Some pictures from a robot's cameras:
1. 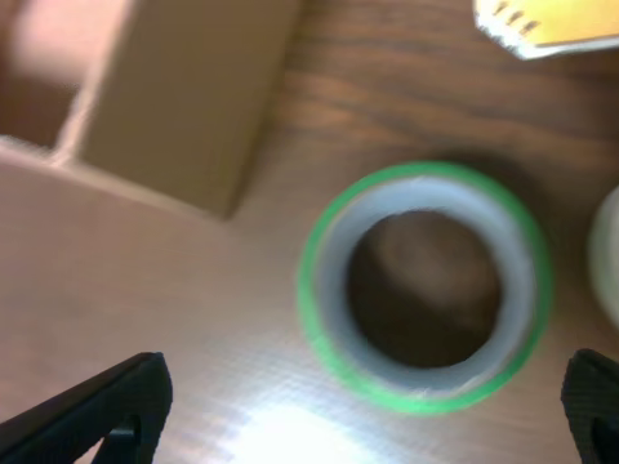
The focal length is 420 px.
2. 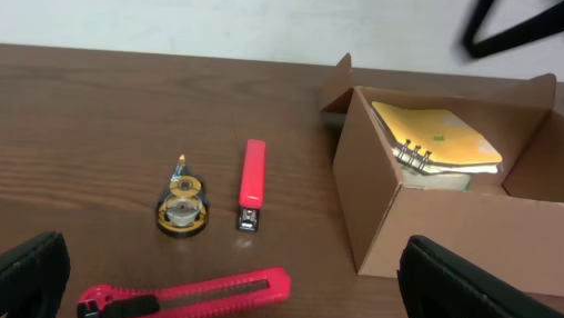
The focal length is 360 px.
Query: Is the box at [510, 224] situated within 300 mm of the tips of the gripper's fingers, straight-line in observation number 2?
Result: Yes
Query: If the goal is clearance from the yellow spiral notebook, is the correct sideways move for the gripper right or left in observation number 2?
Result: left
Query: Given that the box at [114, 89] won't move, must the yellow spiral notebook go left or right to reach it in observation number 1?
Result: left
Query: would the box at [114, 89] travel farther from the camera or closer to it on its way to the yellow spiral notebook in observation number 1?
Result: farther
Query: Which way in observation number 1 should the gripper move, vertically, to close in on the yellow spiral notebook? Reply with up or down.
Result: up
